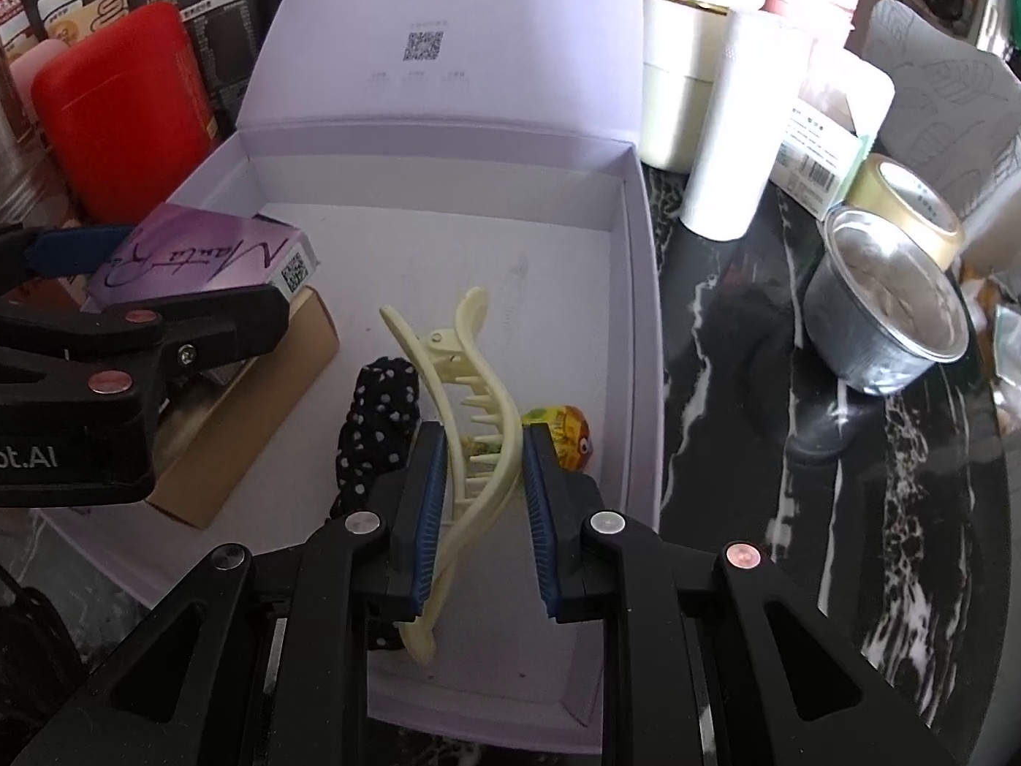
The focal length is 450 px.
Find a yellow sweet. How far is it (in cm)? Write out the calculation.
Pixel: (564, 429)
Opposite edges: (543, 408), (589, 459)
Apparent size = sqrt((589 - 543)**2 + (459 - 408)**2) = 69 px
True size ~ 2.2 cm
Depth = focal length * true size / apparent size = 450 * 2.2 / 69 = 14.3 cm
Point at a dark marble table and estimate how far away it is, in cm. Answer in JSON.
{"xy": [750, 403], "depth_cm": 16.8}
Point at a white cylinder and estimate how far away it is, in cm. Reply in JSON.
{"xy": [743, 126], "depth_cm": 18.2}
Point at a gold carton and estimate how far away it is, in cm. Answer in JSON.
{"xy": [253, 403], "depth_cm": 14.6}
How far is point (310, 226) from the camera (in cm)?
24.1
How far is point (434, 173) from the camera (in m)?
0.22
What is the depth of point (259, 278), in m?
0.11
